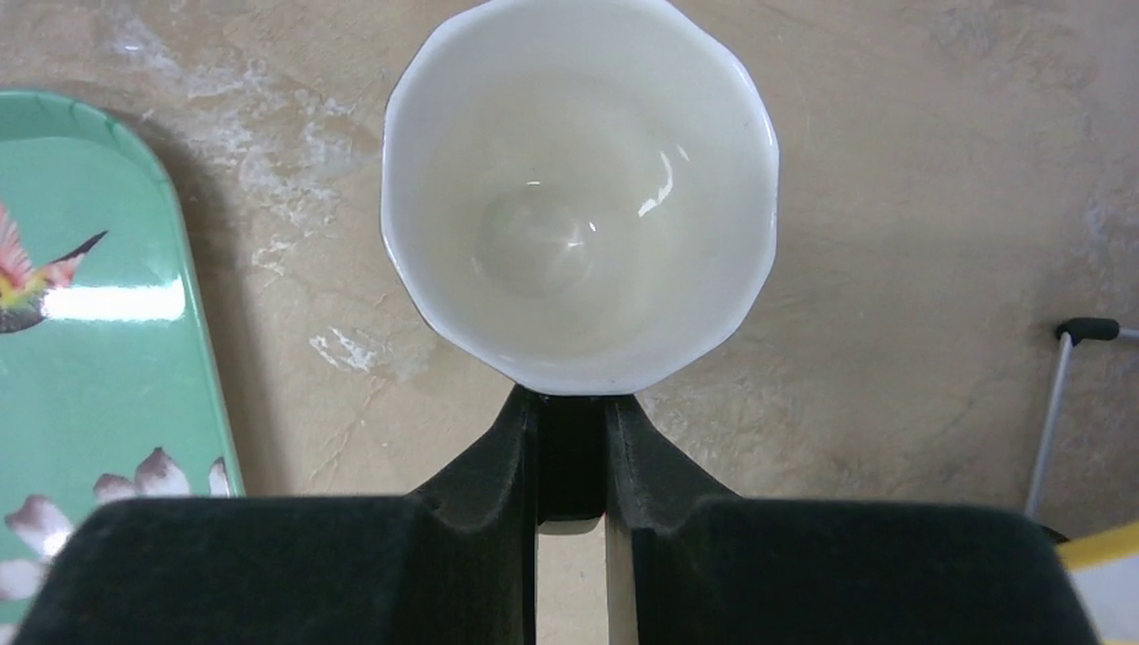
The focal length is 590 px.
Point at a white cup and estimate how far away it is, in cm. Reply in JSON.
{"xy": [583, 148], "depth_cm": 13.5}
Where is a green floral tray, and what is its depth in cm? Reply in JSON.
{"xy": [112, 410], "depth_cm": 21.0}
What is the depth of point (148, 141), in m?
0.211
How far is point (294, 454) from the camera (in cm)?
22.6
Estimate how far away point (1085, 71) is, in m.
0.273
